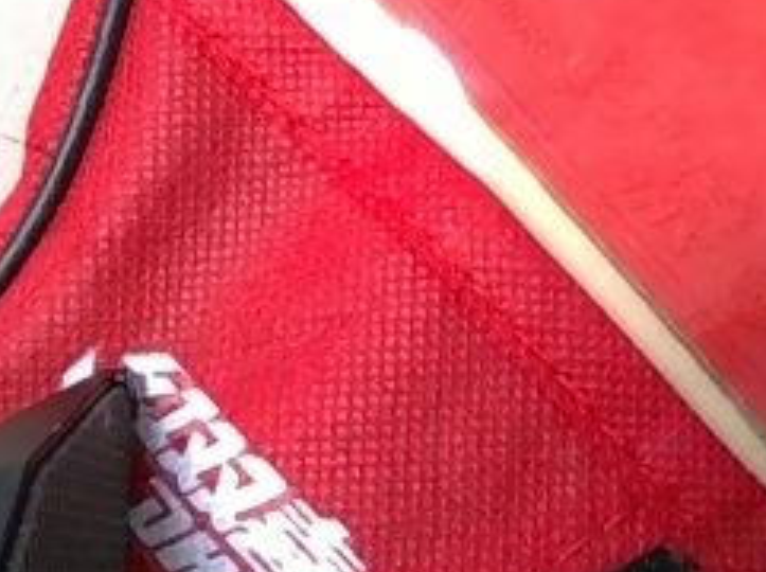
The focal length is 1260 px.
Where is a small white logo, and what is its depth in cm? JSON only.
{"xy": [224, 494], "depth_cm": 14.4}
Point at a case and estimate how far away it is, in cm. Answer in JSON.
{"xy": [319, 373], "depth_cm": 14.5}
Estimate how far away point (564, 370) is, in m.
0.15
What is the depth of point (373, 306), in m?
0.15
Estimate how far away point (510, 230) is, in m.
0.15
